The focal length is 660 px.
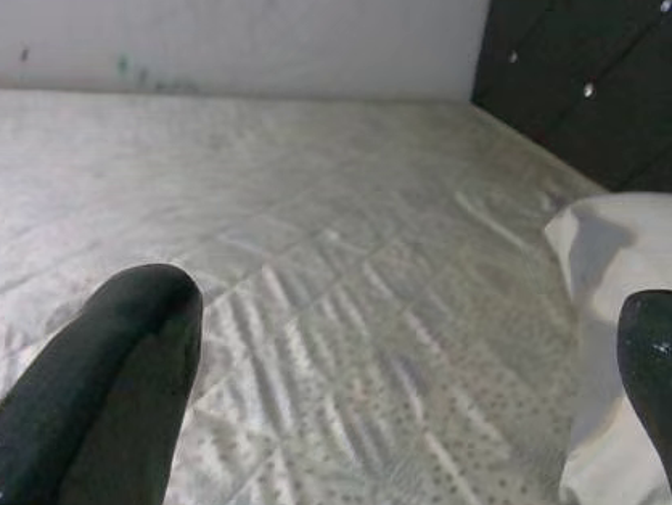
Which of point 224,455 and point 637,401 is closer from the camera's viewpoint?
point 637,401

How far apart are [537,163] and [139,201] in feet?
2.628

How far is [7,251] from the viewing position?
31.83 inches

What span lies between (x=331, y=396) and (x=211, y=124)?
0.793m

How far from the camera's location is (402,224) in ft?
3.307

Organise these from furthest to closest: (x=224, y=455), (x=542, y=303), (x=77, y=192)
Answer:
1. (x=77, y=192)
2. (x=542, y=303)
3. (x=224, y=455)

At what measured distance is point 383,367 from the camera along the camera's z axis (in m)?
0.691

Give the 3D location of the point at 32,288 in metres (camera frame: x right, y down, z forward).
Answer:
(-0.336, 0.041, 0.747)

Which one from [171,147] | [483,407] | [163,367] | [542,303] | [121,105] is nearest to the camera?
[163,367]

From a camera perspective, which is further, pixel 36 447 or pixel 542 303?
pixel 542 303

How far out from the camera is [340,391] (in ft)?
2.129

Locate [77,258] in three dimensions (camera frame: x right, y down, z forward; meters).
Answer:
(-0.311, 0.008, 0.812)

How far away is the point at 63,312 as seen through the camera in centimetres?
71.5

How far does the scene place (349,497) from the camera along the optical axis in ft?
1.754

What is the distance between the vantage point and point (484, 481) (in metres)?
0.566

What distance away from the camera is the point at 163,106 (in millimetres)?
1340

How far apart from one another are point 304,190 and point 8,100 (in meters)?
0.616

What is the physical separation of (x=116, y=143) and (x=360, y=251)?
1.664 feet

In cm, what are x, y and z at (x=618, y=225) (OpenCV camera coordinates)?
(34.8, -3.2, 78.6)

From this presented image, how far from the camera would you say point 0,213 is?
88.5 cm

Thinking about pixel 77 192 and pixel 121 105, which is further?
pixel 121 105

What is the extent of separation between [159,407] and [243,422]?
21.06 inches

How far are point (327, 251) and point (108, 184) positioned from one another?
0.358m
